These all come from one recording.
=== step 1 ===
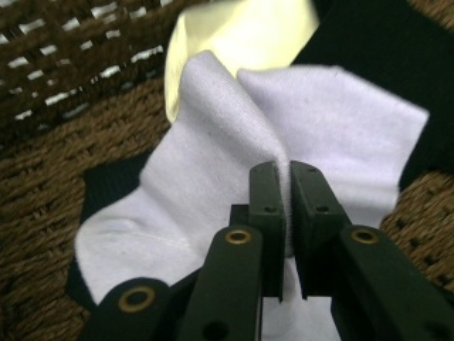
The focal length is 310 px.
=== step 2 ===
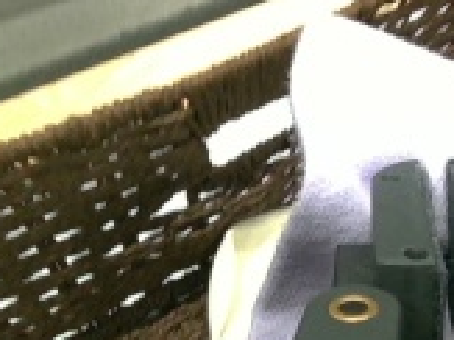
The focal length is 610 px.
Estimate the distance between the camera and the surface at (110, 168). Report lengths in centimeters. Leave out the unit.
23.6

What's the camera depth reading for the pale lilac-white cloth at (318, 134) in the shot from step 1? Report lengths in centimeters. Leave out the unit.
13.3

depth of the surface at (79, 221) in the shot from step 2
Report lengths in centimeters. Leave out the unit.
24.3

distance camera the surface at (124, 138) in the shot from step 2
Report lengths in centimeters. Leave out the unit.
23.1

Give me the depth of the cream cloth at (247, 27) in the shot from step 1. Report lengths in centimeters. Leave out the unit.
15.9

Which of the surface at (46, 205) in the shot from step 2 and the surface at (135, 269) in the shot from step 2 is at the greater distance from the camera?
surface at (135, 269) in the shot from step 2

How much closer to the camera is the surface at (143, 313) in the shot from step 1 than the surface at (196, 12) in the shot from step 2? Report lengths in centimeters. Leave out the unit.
147.1

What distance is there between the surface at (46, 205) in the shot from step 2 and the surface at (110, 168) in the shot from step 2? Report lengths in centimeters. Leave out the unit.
2.4

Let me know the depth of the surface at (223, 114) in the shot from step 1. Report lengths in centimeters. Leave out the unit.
10.1

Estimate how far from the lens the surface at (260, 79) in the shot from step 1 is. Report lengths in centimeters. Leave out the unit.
13.6

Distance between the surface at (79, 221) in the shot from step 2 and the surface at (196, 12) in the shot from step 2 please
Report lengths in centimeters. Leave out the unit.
134.2

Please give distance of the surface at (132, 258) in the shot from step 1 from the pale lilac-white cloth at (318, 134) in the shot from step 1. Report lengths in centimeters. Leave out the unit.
9.3

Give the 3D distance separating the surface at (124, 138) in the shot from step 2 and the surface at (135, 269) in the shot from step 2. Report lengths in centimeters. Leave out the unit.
6.5

